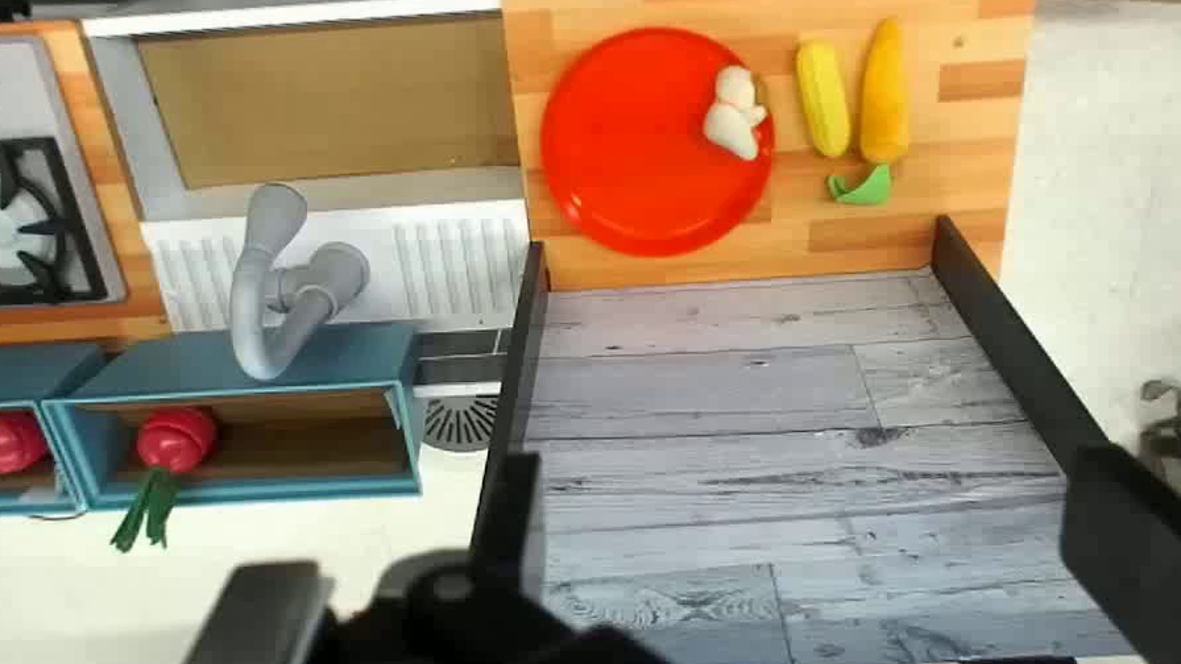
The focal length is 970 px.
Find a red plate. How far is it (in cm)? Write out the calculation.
Pixel: (653, 190)
Endpoints: (542, 142), (773, 142)
Span in the image = 773 - 542 = 231 px
True span ~ 17.5 cm
Distance from the camera = focal length * true span / span in the image = 970 * 17.5 / 231 = 73.5 cm
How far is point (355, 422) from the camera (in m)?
0.794
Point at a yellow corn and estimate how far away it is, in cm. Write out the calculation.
Pixel: (882, 78)
Endpoints: (885, 20), (885, 162)
Span in the image = 162 - 20 = 142 px
True span ~ 10.1 cm
Distance from the camera = focal length * true span / span in the image = 970 * 10.1 / 142 = 69.0 cm
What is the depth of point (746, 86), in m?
0.692
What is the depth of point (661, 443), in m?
0.609
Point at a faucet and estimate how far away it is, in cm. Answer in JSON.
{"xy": [307, 289], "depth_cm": 72.7}
